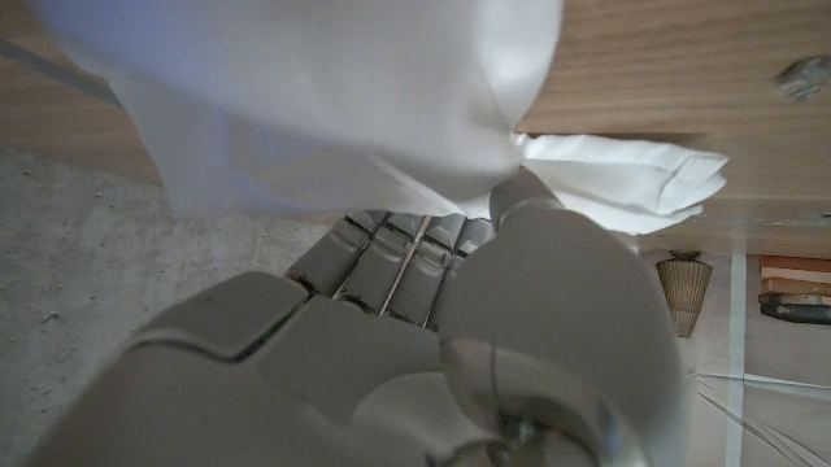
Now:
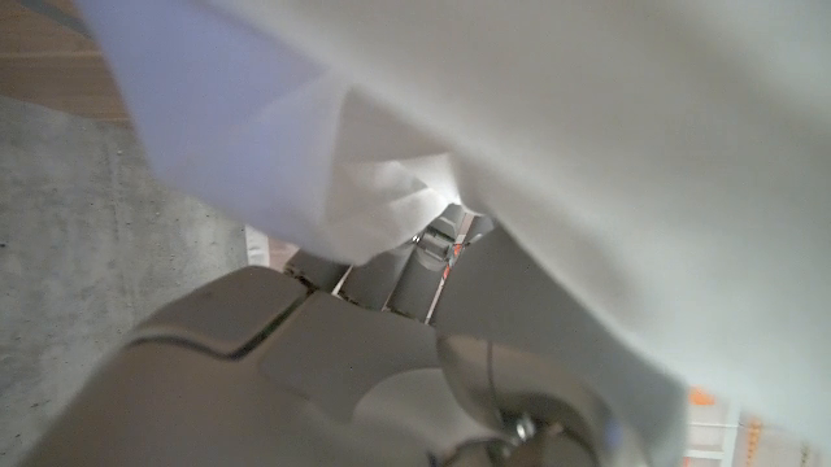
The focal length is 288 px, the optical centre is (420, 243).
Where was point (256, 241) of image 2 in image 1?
hidden
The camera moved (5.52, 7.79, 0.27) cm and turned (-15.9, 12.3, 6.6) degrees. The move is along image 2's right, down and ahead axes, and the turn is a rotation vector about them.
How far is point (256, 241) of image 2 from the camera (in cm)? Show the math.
Same point in image 1: hidden, so can't triangulate
Estimated depth ≈ 60.7 cm
